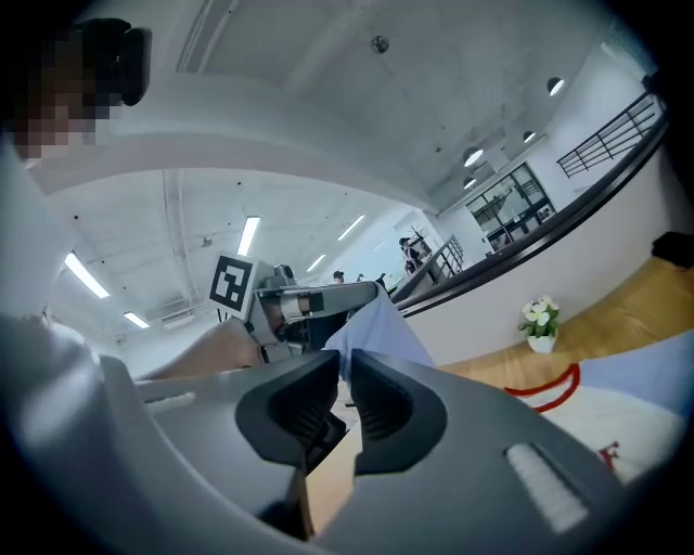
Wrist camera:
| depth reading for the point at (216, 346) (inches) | 7 |
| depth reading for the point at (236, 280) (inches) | 6 |
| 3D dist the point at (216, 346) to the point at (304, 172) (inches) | 53 |
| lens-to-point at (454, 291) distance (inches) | 18 |
